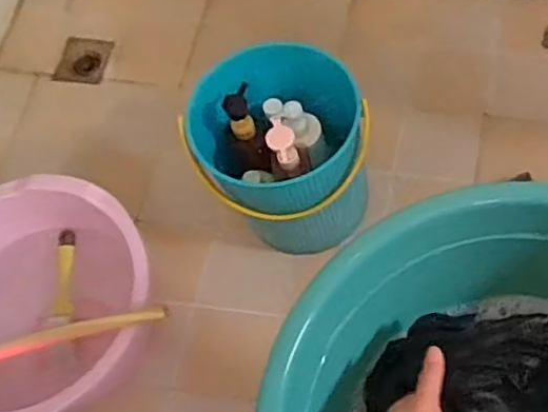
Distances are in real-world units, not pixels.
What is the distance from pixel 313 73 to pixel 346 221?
0.812ft

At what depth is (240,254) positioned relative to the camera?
1281 mm

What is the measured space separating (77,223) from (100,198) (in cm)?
10.3

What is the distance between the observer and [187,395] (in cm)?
113.7

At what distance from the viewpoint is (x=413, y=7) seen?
136.7cm

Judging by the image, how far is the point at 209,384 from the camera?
3.803 ft

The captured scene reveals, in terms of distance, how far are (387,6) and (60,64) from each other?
27.36 inches

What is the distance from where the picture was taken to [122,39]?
156.5 cm

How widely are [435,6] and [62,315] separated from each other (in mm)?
919

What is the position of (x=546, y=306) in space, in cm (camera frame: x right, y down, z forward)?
(29.0, 10.5, 63.9)

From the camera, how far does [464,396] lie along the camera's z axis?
50.0cm

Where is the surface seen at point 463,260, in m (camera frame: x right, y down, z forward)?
(0.200, 0.057, 0.656)

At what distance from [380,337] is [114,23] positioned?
1.17 meters

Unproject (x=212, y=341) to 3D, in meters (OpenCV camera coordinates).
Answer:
(-0.104, 0.243, 1.158)

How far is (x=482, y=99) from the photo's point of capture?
49.97 inches

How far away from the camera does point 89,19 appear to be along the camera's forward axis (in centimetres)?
160.3

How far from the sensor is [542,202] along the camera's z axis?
21.99 inches

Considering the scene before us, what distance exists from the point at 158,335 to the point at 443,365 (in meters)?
0.69
